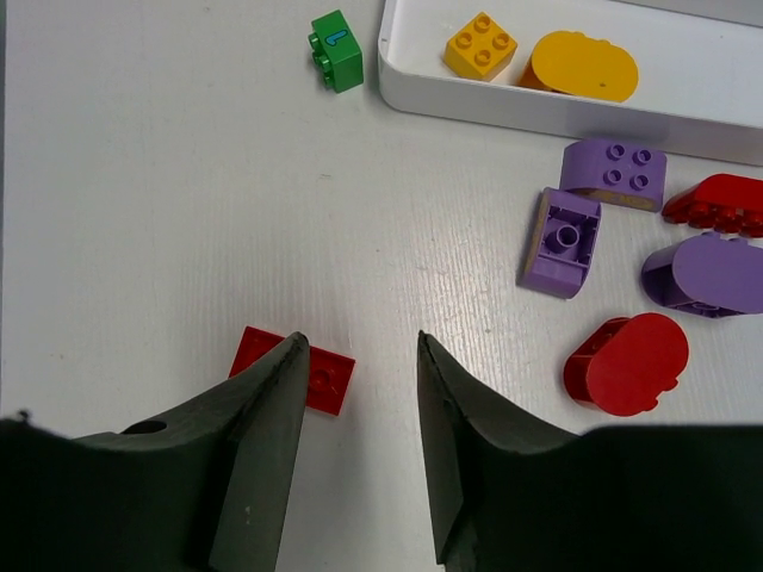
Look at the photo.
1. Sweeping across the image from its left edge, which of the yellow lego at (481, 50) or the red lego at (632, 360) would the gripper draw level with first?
The yellow lego
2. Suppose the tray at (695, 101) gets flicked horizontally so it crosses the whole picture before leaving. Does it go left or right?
Left
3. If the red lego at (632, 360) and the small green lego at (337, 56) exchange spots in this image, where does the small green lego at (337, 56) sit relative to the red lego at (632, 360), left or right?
Right
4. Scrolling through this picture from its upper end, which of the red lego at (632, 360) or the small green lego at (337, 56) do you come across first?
The small green lego
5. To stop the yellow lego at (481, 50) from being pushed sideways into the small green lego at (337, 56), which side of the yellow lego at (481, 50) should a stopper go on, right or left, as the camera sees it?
Left
